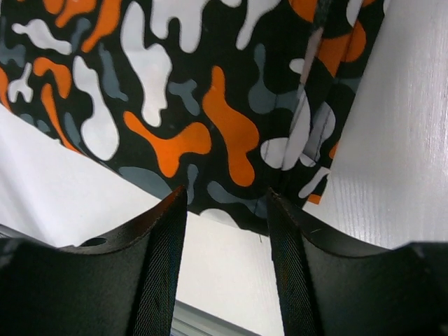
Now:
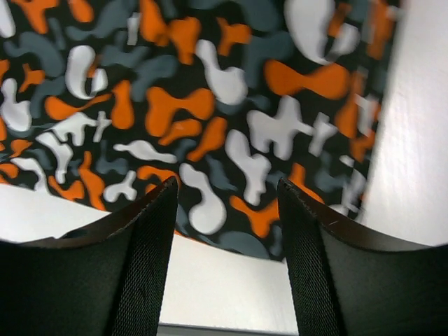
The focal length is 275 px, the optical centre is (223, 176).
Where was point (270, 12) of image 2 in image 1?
out of view
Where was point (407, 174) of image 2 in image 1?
out of view
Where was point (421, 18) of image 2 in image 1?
out of view
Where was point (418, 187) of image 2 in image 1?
out of view
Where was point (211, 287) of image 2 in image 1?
[219, 265]
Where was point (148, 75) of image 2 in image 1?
out of view
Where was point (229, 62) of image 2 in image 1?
out of view
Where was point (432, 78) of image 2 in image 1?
out of view
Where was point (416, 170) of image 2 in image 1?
out of view
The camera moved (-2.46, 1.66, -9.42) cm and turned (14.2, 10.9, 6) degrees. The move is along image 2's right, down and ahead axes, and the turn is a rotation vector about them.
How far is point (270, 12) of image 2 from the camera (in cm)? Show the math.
In image 1: out of view, so can't triangulate
Depth ≈ 22.0 cm
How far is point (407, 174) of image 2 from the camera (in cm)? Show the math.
In image 1: out of view, so can't triangulate
Depth ≈ 22.9 cm
